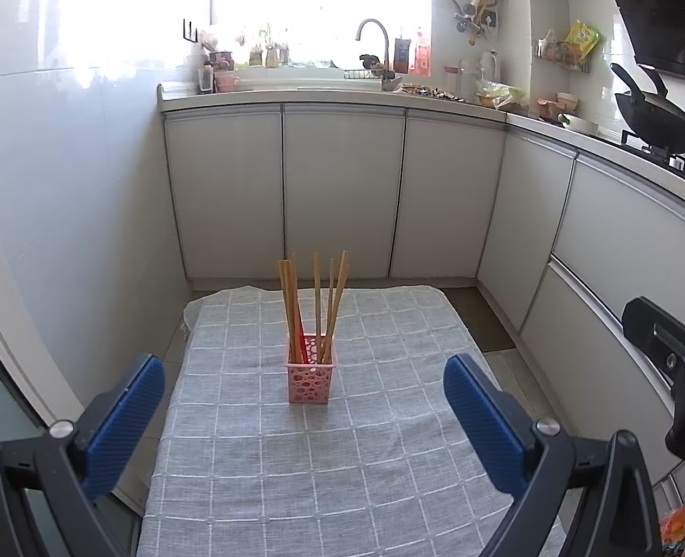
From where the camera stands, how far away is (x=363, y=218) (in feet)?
3.80

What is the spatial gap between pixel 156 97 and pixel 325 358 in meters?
0.88

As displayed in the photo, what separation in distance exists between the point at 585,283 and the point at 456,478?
66.6 centimetres

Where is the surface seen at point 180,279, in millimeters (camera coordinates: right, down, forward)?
(-569, 5, 1084)

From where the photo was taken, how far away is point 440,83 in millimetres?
1393

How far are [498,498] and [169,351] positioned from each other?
99.2cm

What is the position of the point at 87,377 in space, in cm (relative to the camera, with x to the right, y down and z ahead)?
(-50.5, 20.9, 50.7)

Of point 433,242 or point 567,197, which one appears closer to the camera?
point 567,197

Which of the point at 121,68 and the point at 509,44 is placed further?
the point at 509,44

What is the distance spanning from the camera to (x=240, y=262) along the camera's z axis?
1157mm

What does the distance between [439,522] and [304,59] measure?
5.643 feet

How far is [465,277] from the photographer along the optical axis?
1355 millimetres

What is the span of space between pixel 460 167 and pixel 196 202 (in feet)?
3.04

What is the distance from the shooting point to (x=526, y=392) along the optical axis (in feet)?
2.91

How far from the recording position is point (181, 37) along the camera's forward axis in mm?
861

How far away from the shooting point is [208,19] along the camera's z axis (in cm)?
111.9

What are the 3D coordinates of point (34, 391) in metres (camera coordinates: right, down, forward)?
(-0.359, 0.143, 0.253)

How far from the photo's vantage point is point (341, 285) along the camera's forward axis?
0.52m

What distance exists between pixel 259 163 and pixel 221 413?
775 millimetres

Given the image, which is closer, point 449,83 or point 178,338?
point 178,338

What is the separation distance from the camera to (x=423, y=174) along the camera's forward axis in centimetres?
110.8

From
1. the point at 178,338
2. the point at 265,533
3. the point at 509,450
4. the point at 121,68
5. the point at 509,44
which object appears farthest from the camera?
the point at 509,44

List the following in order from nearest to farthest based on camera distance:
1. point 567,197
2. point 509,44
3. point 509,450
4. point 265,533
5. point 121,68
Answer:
point 509,450 → point 265,533 → point 121,68 → point 567,197 → point 509,44
